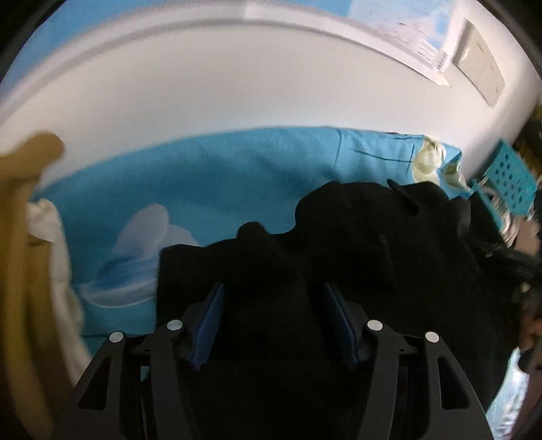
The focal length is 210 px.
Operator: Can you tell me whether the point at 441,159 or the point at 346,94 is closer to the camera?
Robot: point at 346,94
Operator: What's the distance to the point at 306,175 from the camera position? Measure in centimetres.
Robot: 20.1
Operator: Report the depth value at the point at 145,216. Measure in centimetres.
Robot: 16.4
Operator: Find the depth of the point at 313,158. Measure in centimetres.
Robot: 19.7
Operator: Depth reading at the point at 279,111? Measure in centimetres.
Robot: 17.2
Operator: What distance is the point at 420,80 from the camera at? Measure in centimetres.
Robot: 16.5
